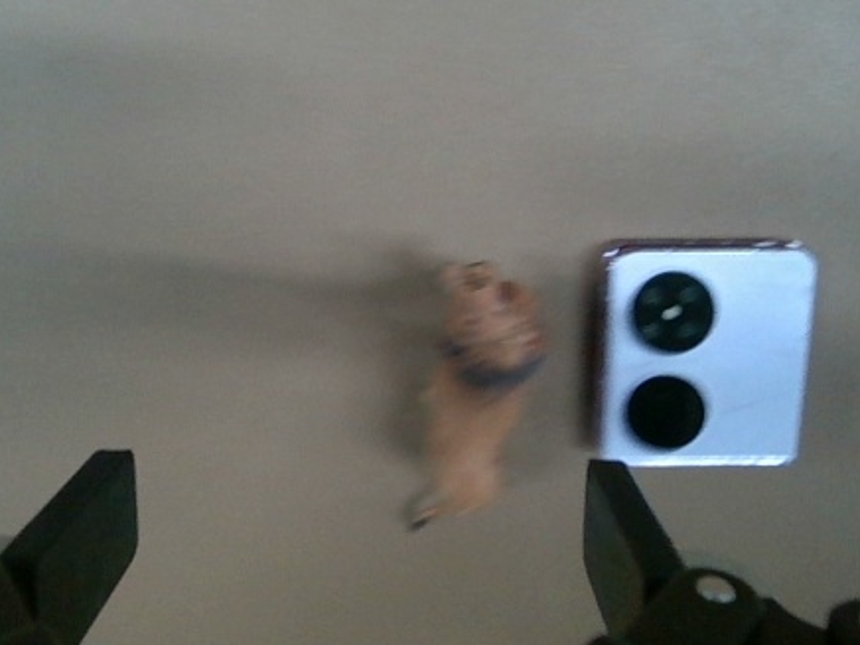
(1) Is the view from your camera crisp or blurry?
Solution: The view is rather blurry, with soft edges and little fine detail.
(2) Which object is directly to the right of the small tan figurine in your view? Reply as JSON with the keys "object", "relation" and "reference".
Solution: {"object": "phone", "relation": "right of", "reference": "tan figurine"}
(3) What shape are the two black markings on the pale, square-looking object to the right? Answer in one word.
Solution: Circular
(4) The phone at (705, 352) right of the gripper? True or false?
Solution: True
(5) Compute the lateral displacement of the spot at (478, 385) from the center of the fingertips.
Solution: 32 mm to the right
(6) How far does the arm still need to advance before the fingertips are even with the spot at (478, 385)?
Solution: Approx. 83 mm
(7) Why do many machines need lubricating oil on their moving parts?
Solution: Oil reduces friction between the moving parts, which limits wear and heat.
